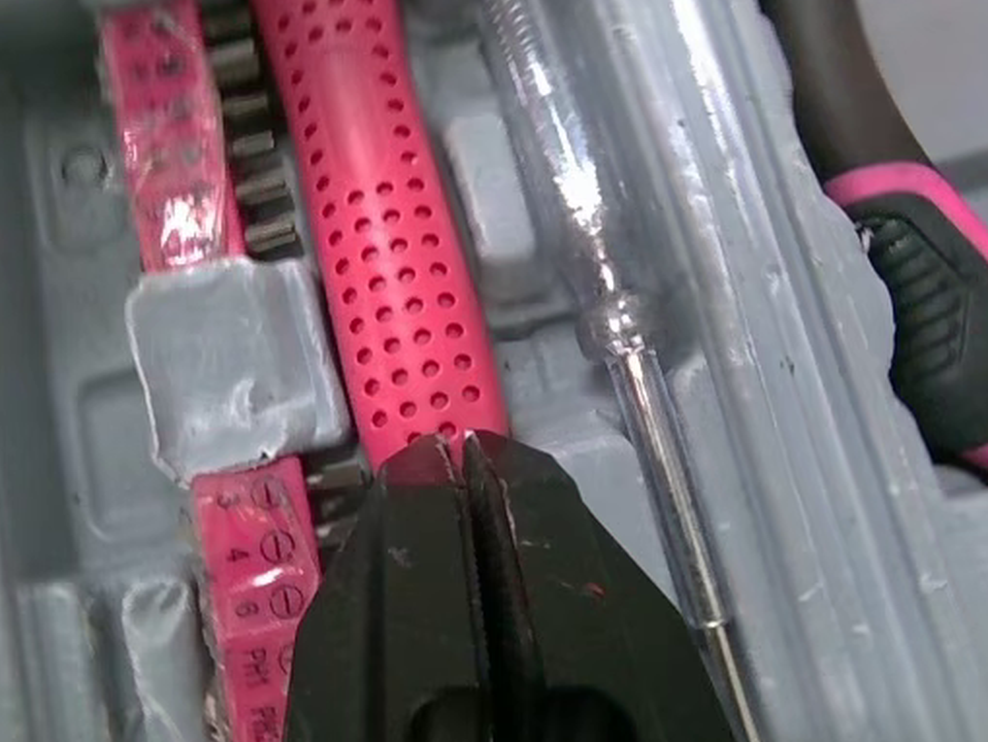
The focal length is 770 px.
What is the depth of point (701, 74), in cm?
10.9
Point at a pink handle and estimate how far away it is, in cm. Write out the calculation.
Position in the image: (379, 222)
Endpoints: (307, 213), (441, 180)
Size in pixels = sqrt((441 - 307)^2 + (213 - 180)^2) = 138 px
Physical size ≈ 2.1 cm
Depth = focal length * physical size / size in pixels = 770 * 2.1 / 138 = 11.7 cm
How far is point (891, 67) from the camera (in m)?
0.11
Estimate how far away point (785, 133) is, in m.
0.11
